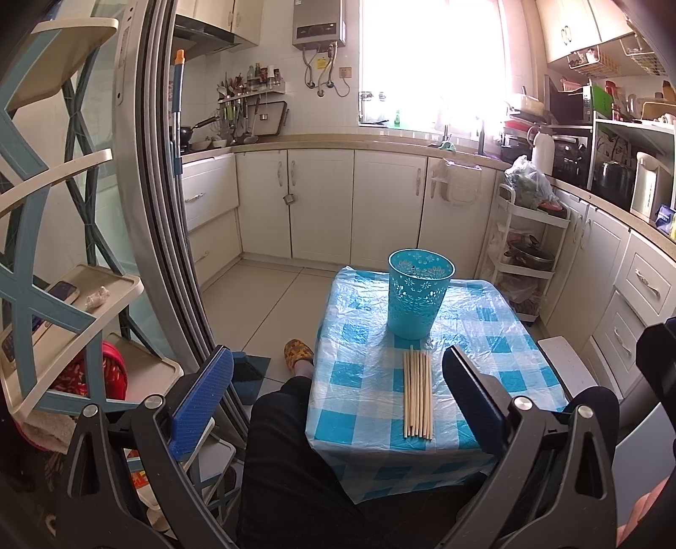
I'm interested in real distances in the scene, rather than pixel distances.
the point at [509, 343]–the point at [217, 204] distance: 143.0 cm
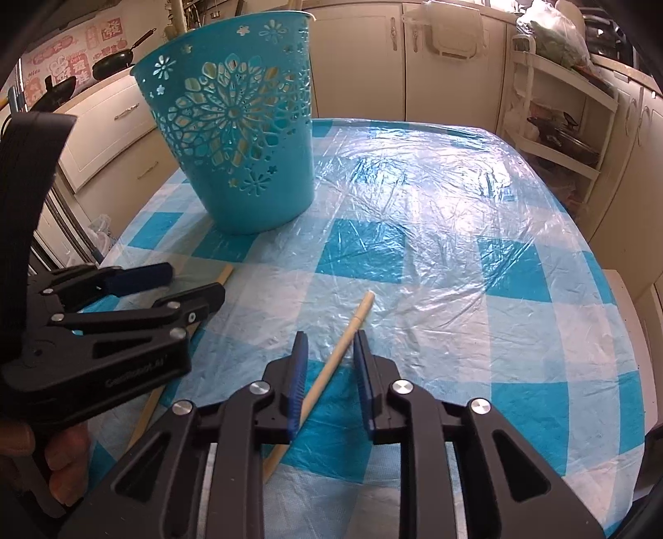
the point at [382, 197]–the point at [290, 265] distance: 9.9 cm
